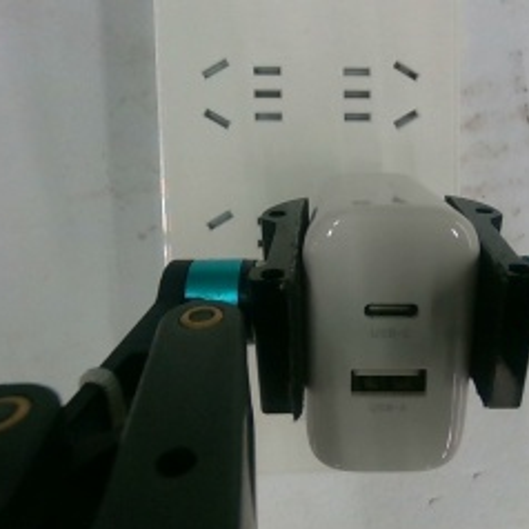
To fit around the white usb charger near (390,334), the fingers should spread 1.2 inches.
Relative to the camera, the white usb charger near (390,334) sits at a depth of 3.7 inches.
